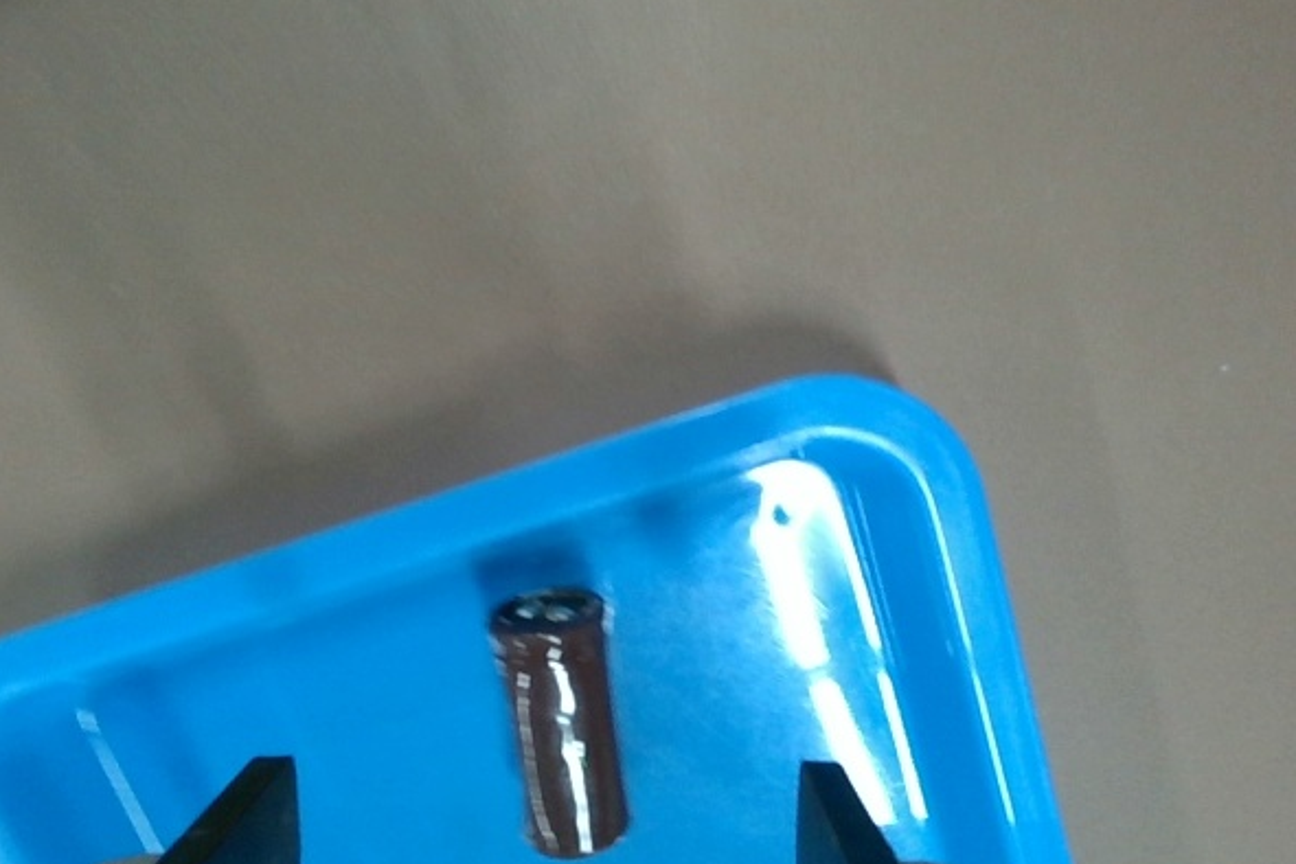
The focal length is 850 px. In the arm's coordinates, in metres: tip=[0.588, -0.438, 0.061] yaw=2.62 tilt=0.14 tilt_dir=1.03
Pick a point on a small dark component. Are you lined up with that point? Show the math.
Small dark component: pixel (547, 634)
Spot straight below the gripper: (558, 709)
Error right in the picture ≈ -0.002 m
Error up in the picture ≈ 0.020 m
Picture right, in the arm's axes = (cos(yaw), sin(yaw)) = (cos(2.62), sin(2.62)) = (-0.867, 0.498)
Picture up, in the arm's axes = (-sin(yaw), cos(yaw)) = (-0.498, -0.867)
Move = error right * picture right + error up * picture up = -0.002 * (-0.867, 0.498) + 0.020 * (-0.498, -0.867) = (-0.008, -0.018) m
Target = tip + move = (0.588, -0.438) + (-0.008, -0.018) = (0.580, -0.456) m
Distance to move = sqrt((-0.008)^2 + (-0.018)^2) = 0.01970 m
Lined up (within 0.02 m)? 0.01970 < 0.02, so yes
